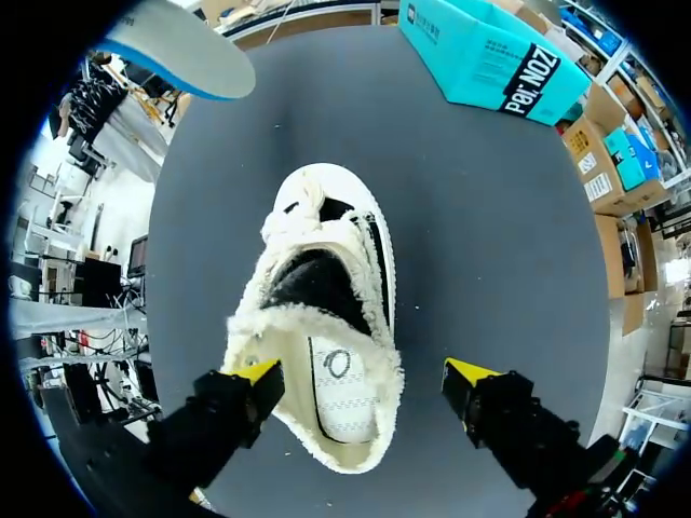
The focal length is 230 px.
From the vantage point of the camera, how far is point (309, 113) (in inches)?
9.19

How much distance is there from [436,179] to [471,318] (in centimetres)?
14.5

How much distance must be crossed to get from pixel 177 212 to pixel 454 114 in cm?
39.3

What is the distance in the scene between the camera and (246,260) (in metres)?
0.210

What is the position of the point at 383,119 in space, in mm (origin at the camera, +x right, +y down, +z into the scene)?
(28, -189, 228)

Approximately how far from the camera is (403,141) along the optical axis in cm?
22.2

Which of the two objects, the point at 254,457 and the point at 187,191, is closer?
the point at 254,457

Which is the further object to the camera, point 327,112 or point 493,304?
point 327,112

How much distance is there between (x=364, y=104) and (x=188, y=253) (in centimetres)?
28.9

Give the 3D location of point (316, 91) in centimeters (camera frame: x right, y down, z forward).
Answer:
(-6.2, -26.2, 24.0)

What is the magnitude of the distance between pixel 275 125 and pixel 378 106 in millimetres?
135

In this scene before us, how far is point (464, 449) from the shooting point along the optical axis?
0.176m

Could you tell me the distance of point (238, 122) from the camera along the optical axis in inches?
9.45

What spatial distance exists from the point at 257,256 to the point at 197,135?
0.877ft

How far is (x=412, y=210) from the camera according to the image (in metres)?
0.210

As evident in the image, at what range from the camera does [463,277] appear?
0.657ft

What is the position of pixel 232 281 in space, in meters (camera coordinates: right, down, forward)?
(-0.132, 0.006, 0.208)

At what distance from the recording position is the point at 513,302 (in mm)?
195

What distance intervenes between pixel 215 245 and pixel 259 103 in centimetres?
22.9

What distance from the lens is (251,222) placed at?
0.216 metres

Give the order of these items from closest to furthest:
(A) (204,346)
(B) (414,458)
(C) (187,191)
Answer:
(B) (414,458) → (A) (204,346) → (C) (187,191)

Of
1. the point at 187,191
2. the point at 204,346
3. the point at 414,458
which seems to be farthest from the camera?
the point at 187,191

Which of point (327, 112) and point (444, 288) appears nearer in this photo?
point (444, 288)
